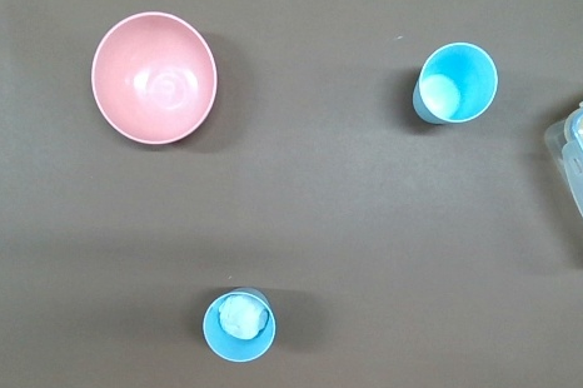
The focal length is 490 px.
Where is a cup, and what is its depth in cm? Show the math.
Pixel: (458, 80)
Opposite edges: (455, 43), (455, 122)
Size in pixels = 122 − 43 = 79 px
Real size ≈ 8.2 cm
Distance from the camera = focal length × real size / size in pixels = 490 × 8.2 / 79 = 50.9 cm
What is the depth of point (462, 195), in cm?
56.3
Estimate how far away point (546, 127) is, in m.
0.549
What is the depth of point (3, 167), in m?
0.576
